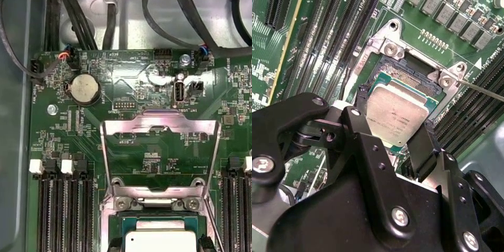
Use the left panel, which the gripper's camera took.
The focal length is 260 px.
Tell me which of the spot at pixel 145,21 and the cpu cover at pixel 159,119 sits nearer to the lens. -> cpu cover at pixel 159,119
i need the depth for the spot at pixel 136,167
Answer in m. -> 0.174
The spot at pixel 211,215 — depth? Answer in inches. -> 6.4
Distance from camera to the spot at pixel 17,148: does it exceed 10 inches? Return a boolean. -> false
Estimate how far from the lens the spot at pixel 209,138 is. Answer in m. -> 0.172
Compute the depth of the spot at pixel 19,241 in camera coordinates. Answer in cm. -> 16.9
